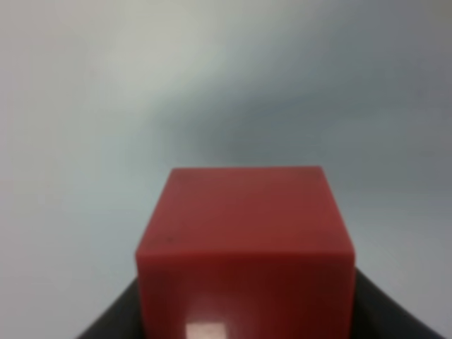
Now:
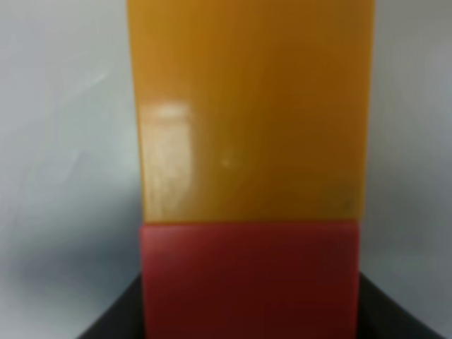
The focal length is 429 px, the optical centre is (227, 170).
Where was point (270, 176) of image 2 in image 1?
out of view
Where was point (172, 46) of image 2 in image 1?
out of view
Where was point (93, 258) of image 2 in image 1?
out of view
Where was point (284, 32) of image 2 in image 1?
out of view
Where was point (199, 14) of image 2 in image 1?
out of view
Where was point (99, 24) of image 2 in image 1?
out of view
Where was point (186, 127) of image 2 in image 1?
out of view
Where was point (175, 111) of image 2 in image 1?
out of view
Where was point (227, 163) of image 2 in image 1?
out of view
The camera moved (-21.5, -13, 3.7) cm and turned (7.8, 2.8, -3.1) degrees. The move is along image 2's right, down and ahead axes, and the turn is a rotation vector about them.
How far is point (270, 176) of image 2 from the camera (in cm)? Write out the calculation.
Match in image 1: out of view, so can't triangulate
Depth ≈ 8.0 cm
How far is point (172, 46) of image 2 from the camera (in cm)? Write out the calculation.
Match in image 1: out of view, so can't triangulate
Depth ≈ 7.6 cm
